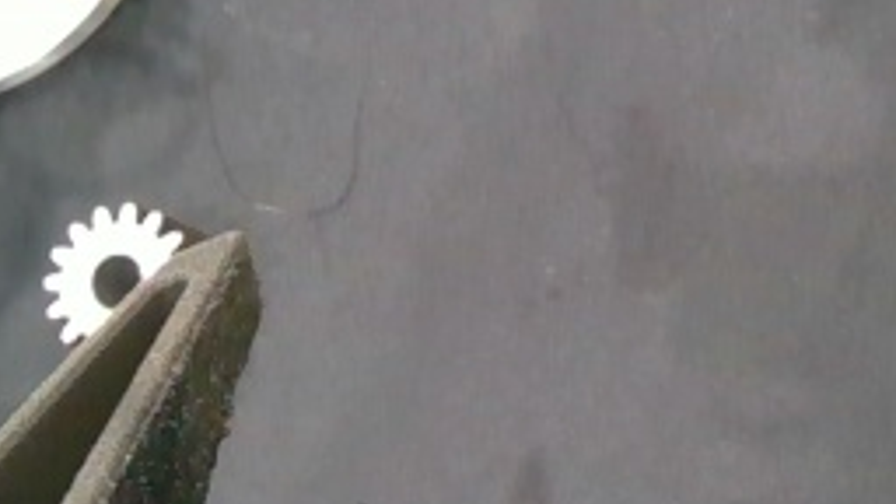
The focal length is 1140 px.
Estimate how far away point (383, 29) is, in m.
0.327
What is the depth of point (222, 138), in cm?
32.9
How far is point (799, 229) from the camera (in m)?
0.301
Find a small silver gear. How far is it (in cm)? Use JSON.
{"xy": [120, 246], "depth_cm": 30.0}
